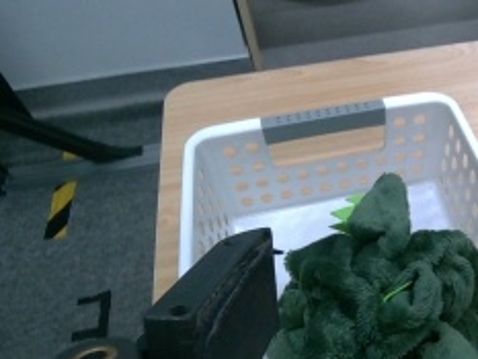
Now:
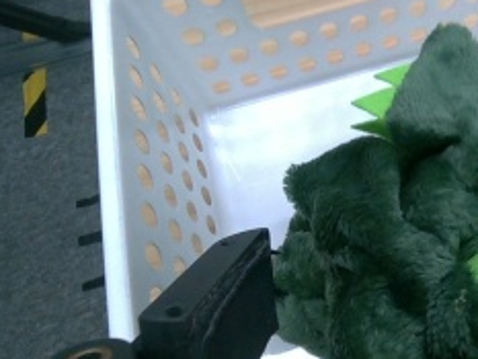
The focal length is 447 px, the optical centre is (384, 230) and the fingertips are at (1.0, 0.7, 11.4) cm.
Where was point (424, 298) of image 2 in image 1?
[356, 309]
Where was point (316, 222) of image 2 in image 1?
[302, 275]
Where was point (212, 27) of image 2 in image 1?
[248, 165]
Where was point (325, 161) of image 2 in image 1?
[311, 246]
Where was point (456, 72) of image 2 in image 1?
[389, 199]
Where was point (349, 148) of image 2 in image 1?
[326, 239]
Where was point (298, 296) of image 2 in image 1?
[286, 328]
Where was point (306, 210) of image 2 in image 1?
[296, 274]
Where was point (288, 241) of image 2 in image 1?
[284, 294]
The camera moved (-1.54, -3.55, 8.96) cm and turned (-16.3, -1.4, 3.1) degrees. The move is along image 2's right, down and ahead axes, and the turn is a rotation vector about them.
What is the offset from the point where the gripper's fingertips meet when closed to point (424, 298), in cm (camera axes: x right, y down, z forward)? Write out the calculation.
In image 1: (356, 309)
Lens distortion: small
Without the rotation = (356, 309) rotated by (16.3, 1.4, -3.1) degrees = (368, 182)
Shift in y = 182 - 298 = -116 px
Pixels from centre = 182 - 230 = -48 px
Depth = (focal length * move down - pixels from centre * move ahead) / shift = (447 * (-3.55) - (-48) * 8.96) / (-116) = (-1586.85 - (-430.08)) / (-116) = -1156.77 / (-116) = 10.0 cm
Right of the camera = (x - centre x) * depth / focal length = (424 - 384) * 10.0 / 447 = 0.9 cm
Down from the camera = (y - centre y) * depth / focal length = (298 - 230) * 10.0 / 447 = 1.5 cm
Offset = (right, down, depth) - fingertips = (0.9, 1.5, 10.0) - (1.0, 0.7, 11.4) = (-0.1, 0.8, -1.4) cm
Is that point where the fingertips would close? yes
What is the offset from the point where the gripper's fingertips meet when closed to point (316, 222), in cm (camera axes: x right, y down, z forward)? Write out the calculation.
In image 1: (302, 275)
Lens distortion: small
Without the rotation = (302, 275) rotated by (16.3, 1.4, -3.1) degrees = (312, 151)
Shift in y = 151 - 222 = -71 px
Pixels from centre = 151 - 230 = -79 px
Depth = (focal length * move down - pixels from centre * move ahead) / shift = (447 * (-3.55) - (-79) * 8.96) / (-71) = (-1586.85 - (-707.84)) / (-71) = -879.01 / (-71) = 12.4 cm
Right of the camera = (x - centre x) * depth / focal length = (316 - 384) * 12.4 / 447 = -1.9 cm
Down from the camera = (y - centre y) * depth / focal length = (222 - 230) * 12.4 / 447 = -0.2 cm
Offset = (right, down, depth) - fingertips = (-1.9, -0.2, 12.4) - (1.0, 0.7, 11.4) = (-2.9, -0.9, 1.0) cm
Is that point where the fingertips would close? maybe
